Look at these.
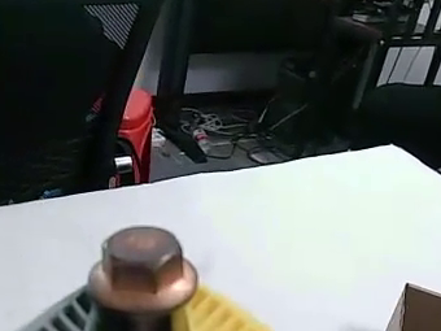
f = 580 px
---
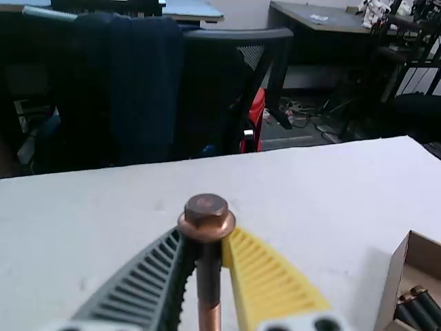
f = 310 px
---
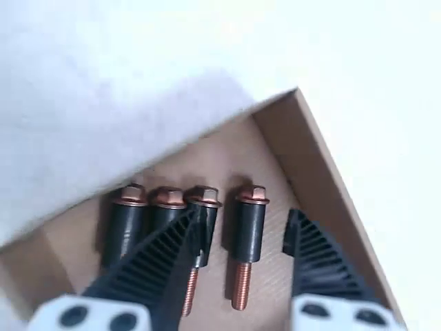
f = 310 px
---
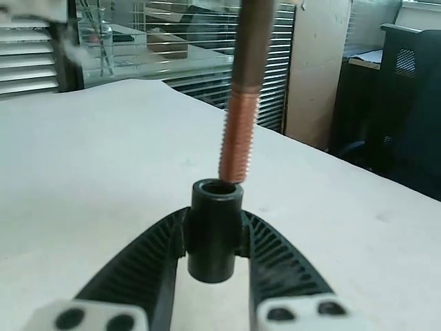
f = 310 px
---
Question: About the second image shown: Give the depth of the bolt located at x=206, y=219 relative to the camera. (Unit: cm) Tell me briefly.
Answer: Approximately 12 centimeters.

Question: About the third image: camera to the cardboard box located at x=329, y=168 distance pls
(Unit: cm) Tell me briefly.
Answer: Looks like 16 centimeters.

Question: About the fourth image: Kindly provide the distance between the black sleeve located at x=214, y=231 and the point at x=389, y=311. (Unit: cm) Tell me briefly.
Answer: Straight line: 20 centimeters.

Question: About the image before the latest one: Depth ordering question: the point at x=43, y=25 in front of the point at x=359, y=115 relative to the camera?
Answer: Yes

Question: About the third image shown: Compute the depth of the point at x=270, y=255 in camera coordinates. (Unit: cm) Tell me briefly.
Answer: Depth: 20 centimeters.

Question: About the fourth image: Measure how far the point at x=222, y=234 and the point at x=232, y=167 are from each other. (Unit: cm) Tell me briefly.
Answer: ~3 centimeters

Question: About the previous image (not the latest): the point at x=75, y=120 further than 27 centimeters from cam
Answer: No

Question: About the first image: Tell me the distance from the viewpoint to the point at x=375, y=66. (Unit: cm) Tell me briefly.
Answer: Depth: 221 centimeters.

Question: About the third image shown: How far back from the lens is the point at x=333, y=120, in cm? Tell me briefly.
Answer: Close to 21 centimeters.

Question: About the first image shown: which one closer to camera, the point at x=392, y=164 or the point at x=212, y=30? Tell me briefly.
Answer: The point at x=392, y=164 is in front.

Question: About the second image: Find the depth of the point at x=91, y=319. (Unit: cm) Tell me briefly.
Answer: Roughly 8 centimeters from the viewpoint.

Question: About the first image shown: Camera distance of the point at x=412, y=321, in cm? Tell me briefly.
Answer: The depth is 55 centimeters.

